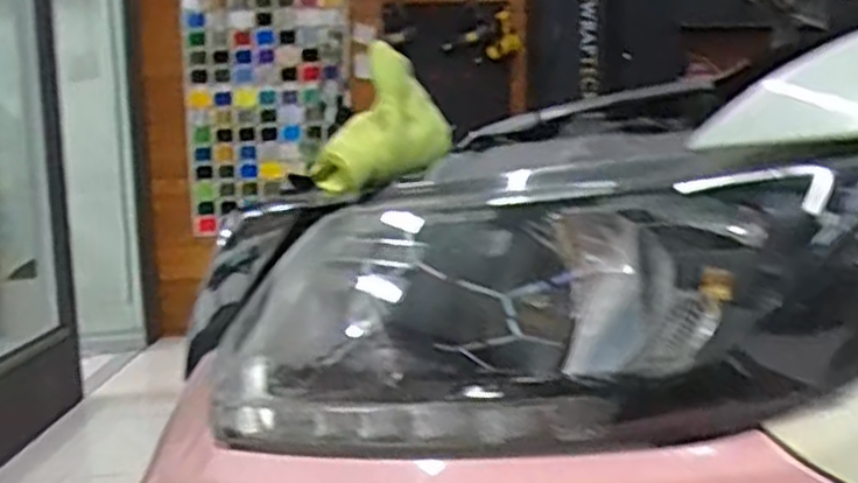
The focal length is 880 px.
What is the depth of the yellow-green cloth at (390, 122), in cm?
82.9
